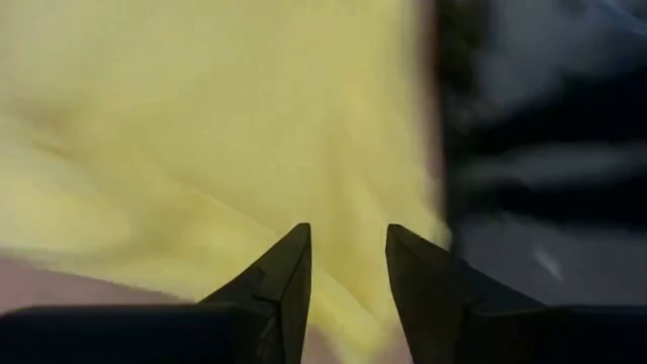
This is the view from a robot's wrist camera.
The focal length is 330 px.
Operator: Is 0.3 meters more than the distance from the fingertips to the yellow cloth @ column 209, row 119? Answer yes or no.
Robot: Yes
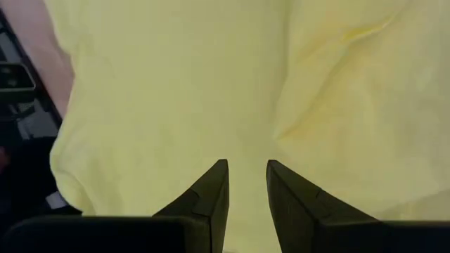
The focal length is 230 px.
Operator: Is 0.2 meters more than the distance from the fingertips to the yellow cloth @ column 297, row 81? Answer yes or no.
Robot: Yes
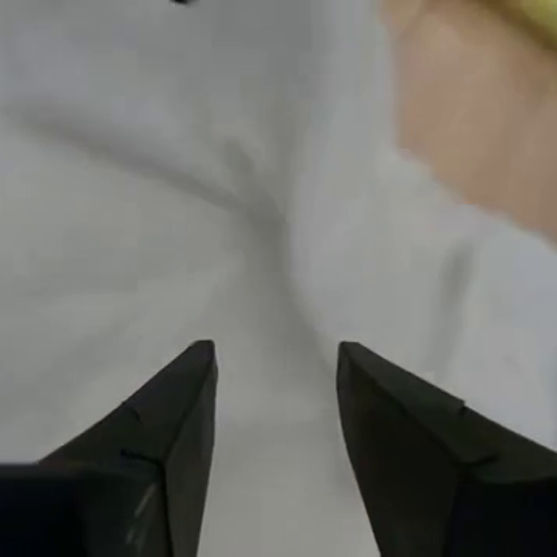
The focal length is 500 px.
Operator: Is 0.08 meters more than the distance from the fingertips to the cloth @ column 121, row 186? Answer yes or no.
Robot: No
